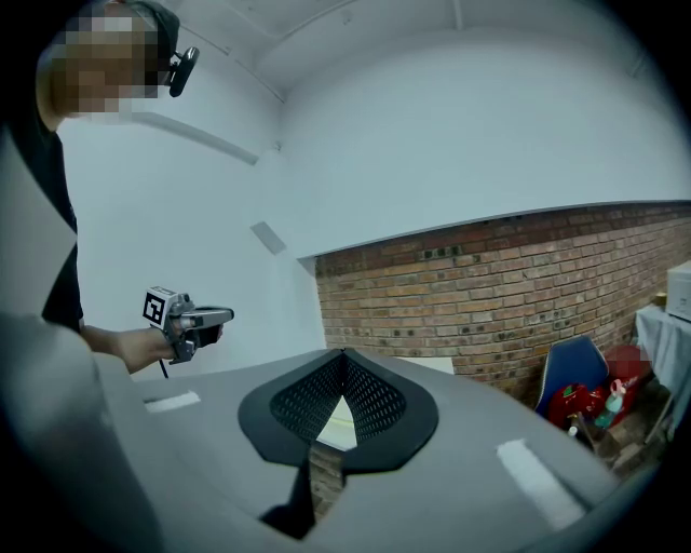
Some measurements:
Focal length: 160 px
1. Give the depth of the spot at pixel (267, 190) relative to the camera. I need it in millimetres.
884 millimetres.
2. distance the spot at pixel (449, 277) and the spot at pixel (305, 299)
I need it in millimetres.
864 millimetres.
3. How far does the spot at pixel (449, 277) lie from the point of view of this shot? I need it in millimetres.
743 millimetres.
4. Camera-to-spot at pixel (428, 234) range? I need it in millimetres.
786 millimetres.
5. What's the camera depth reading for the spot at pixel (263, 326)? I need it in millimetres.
894 millimetres.
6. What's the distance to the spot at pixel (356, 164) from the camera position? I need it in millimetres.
788 millimetres.
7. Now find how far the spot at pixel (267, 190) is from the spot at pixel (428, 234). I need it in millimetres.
966 millimetres.
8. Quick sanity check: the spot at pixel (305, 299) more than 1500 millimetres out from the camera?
No.
